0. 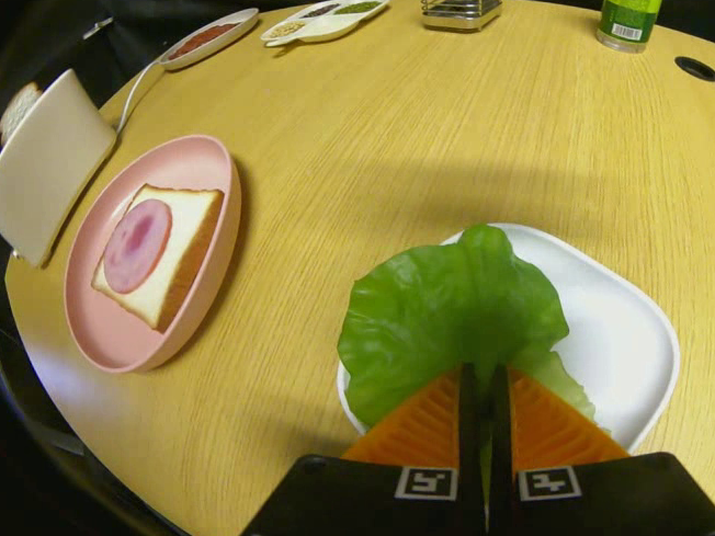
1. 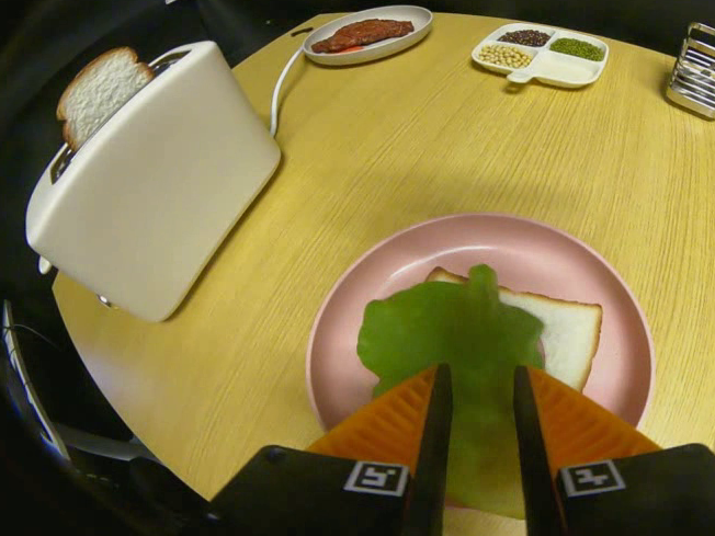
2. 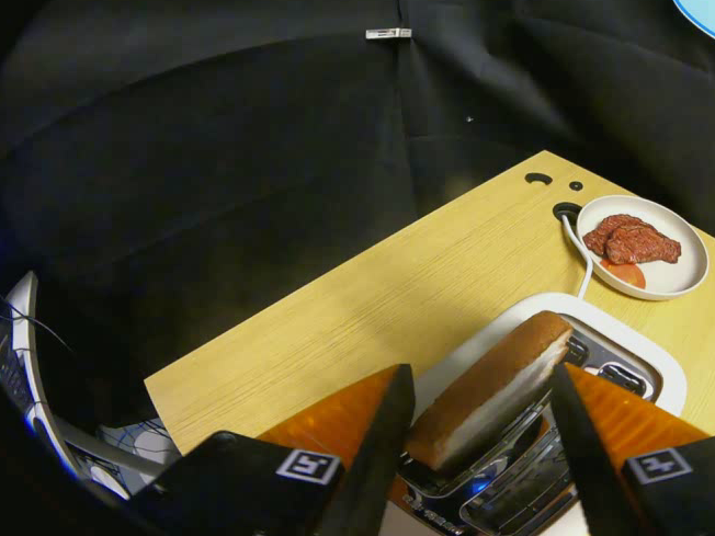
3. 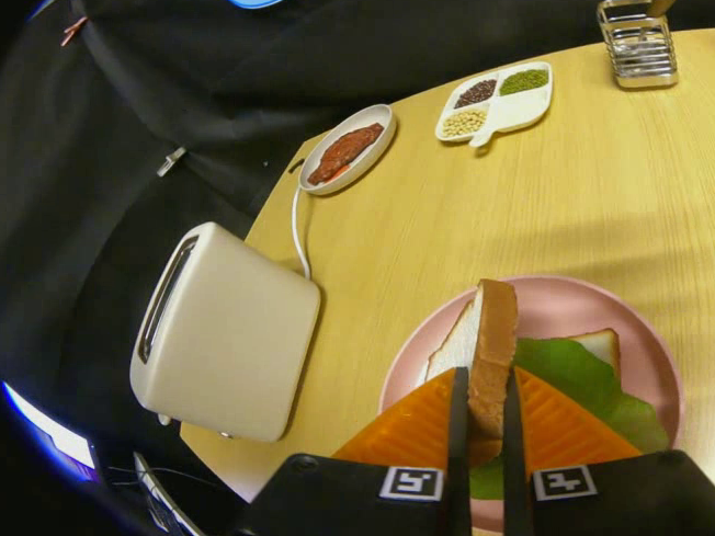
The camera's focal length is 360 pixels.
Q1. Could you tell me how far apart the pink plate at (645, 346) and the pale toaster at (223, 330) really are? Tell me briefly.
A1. About 32.4 centimeters.

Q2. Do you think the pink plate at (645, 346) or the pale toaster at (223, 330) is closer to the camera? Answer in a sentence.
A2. The pink plate is closer.

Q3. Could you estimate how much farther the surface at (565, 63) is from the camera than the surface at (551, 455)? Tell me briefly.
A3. Something like 27.4 centimeters.

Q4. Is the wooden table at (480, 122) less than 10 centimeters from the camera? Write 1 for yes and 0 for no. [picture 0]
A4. 0

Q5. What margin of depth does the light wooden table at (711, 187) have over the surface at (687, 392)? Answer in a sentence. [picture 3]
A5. I'd say 3.2 centimeters.

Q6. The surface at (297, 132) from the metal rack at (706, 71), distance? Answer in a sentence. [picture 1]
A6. They're about 46.1 centimeters apart.

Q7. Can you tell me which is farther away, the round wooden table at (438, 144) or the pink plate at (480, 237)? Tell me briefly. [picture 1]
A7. The round wooden table.

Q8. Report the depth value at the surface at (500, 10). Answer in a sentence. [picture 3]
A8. It's 38.8 centimeters away.

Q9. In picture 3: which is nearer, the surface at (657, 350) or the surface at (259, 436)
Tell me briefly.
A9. Closer: the surface at (657, 350)

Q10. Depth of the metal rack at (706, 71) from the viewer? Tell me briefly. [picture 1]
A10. About 17.7 centimeters from the camera.

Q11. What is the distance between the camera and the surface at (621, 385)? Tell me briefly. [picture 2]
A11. Approximately 13.6 centimeters.

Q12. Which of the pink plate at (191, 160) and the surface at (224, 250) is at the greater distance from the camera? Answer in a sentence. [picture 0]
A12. I'd go with the pink plate at (191, 160).

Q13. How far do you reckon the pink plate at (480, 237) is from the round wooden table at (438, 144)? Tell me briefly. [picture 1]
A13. Around 13.7 centimeters, point to point.

